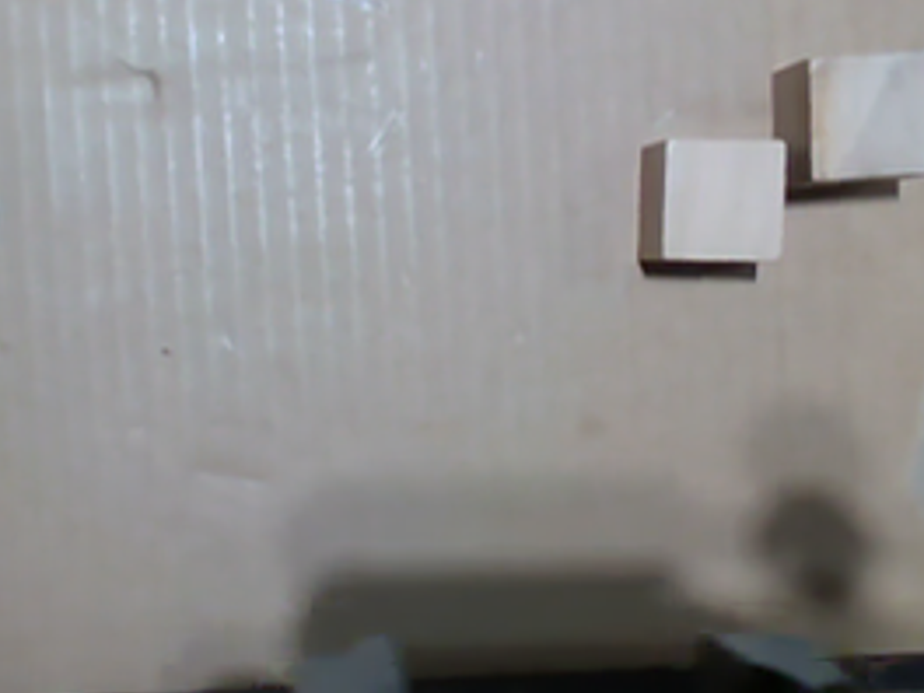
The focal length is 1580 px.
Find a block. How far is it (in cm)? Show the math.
Position in the image: (715, 183)
Edges: (642, 203), (782, 203)
Span in pixels = 782 - 642 = 140 px
Real span ≈ 3.4 cm
Depth = focal length × real span / span in pixels = 1580 × 3.4 / 140 = 38.4 cm
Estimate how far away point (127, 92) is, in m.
0.420
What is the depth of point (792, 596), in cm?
42.4
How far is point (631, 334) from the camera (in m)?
0.422
